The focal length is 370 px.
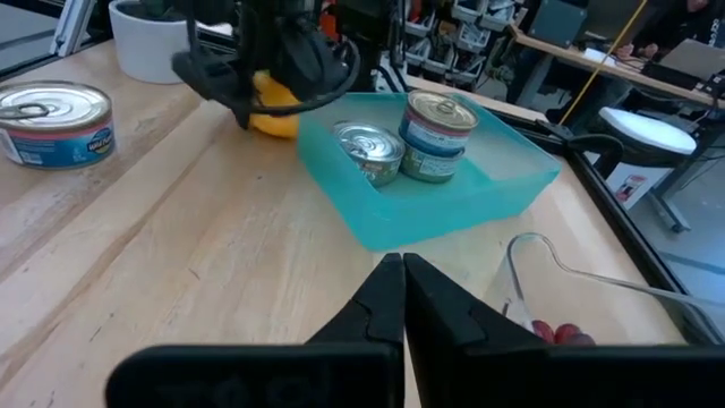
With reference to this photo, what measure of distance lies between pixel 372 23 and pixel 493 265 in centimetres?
34.5

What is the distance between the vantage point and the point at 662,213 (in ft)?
7.33

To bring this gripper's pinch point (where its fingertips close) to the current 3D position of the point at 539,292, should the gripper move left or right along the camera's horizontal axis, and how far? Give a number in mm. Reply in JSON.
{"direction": "right", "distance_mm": 152}

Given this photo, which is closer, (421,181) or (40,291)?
(40,291)

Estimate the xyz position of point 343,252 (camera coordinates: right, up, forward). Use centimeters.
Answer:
(-1.8, -4.0, 32.0)

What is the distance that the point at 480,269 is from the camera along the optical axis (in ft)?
1.13

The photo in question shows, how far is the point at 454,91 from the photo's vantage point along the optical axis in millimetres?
712

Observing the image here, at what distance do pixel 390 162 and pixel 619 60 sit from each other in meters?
2.10

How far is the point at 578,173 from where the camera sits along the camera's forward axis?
1.821 feet

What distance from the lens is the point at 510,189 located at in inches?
14.52

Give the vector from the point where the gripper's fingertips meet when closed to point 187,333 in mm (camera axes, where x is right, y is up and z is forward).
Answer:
(-124, -62, 124)

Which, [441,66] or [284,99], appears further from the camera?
[441,66]

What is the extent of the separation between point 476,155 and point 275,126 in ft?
0.88

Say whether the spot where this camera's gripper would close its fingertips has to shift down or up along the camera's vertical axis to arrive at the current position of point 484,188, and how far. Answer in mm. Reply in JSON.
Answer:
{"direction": "up", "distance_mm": 35}

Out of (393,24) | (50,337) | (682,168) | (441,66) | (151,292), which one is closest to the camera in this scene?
(50,337)

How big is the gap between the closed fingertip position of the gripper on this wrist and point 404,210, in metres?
0.20

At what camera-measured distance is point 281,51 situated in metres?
0.33

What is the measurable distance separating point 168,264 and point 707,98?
2492 millimetres

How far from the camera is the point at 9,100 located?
0.973 ft

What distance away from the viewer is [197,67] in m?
0.31

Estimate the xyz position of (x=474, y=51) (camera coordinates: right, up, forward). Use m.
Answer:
(0.584, 0.829, 1.959)

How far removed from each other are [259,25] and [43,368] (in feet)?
0.94

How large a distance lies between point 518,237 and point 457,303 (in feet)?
1.07

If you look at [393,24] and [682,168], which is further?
[682,168]

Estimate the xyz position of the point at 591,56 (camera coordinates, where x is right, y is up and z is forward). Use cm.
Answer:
(115.0, 76.2, 184.7)

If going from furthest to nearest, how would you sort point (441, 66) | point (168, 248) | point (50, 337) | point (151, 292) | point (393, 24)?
point (441, 66) → point (393, 24) → point (168, 248) → point (151, 292) → point (50, 337)

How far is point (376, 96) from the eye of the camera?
0.42m
